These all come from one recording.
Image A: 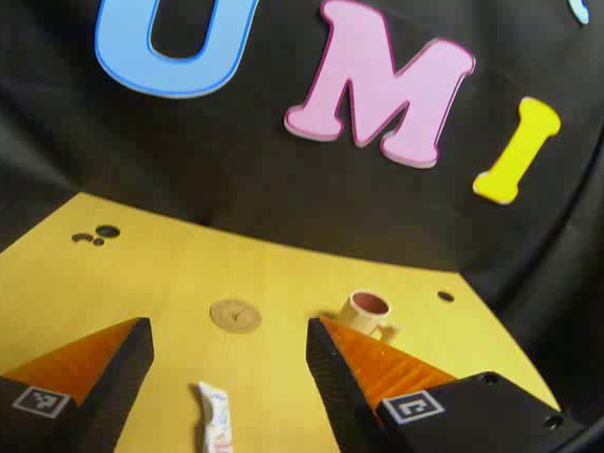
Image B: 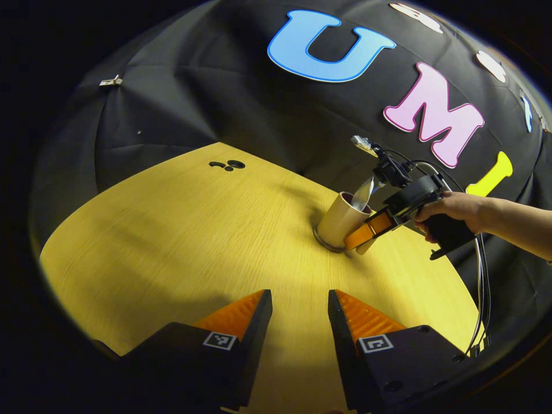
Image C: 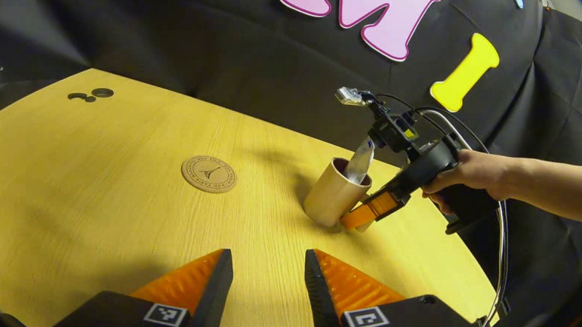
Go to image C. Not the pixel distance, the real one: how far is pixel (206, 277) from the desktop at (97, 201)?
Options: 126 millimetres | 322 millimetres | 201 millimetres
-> 201 millimetres
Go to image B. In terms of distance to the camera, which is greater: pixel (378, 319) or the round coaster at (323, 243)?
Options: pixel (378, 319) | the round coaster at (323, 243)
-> the round coaster at (323, 243)
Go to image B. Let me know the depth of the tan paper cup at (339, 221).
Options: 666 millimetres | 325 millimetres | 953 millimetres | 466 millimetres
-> 325 millimetres
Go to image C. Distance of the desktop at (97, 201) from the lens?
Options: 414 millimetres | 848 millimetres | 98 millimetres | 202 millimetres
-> 202 millimetres
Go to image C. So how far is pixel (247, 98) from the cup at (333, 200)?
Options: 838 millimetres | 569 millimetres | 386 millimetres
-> 386 millimetres
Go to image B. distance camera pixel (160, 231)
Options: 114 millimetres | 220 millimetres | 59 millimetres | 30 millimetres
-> 220 millimetres
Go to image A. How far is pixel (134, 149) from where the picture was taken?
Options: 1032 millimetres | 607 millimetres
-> 607 millimetres
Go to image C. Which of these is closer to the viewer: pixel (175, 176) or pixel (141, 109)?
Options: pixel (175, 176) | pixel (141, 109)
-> pixel (175, 176)
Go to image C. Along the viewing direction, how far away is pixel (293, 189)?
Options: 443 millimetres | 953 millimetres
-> 443 millimetres
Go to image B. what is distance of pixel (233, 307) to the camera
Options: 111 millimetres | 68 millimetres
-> 111 millimetres
